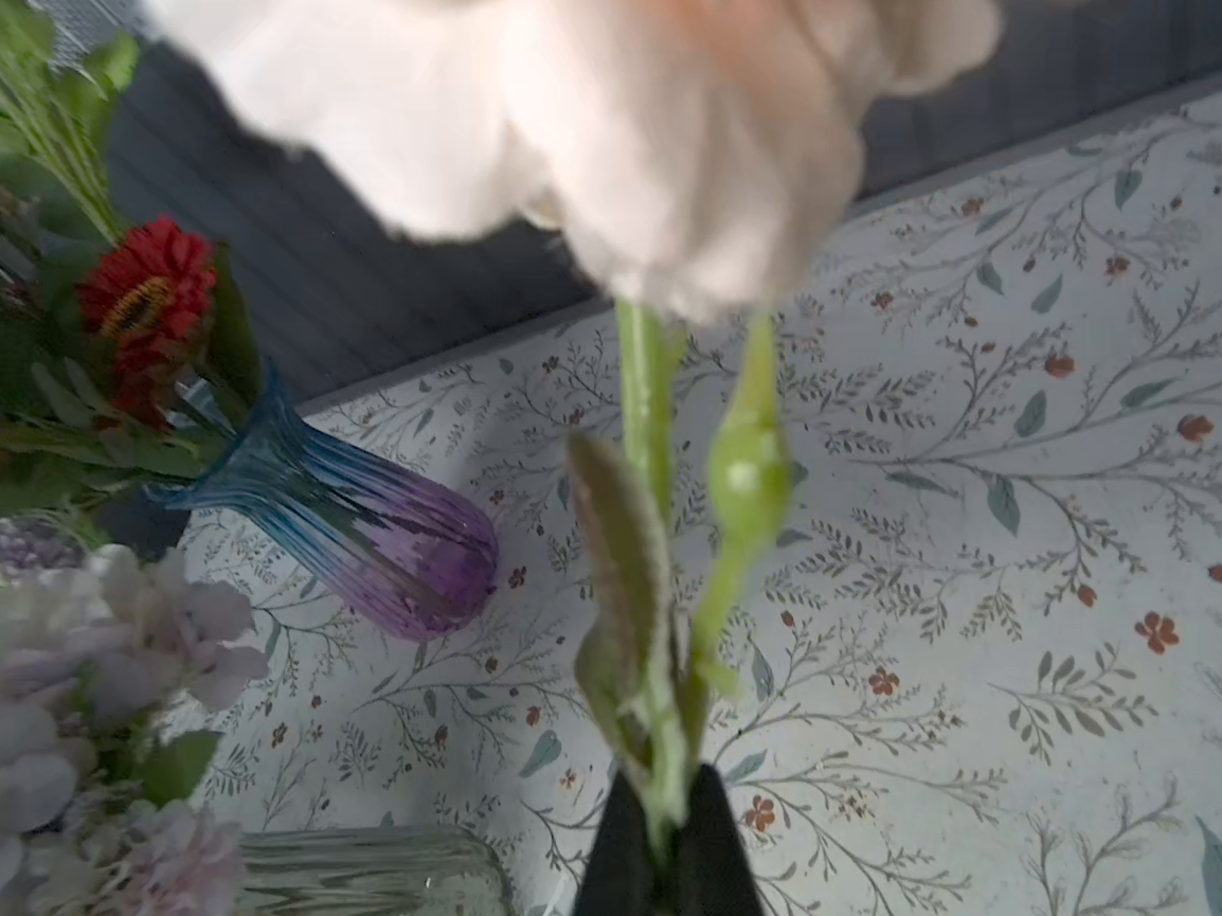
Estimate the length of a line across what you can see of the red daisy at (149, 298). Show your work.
Physical size ~ 7.9 cm
Edges: (107, 386), (183, 231)
Size in pixels = sqrt((183 - 107)**2 + (386 - 231)**2) = 173 px
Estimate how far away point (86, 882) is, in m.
0.211
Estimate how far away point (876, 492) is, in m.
0.434
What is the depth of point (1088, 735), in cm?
32.2
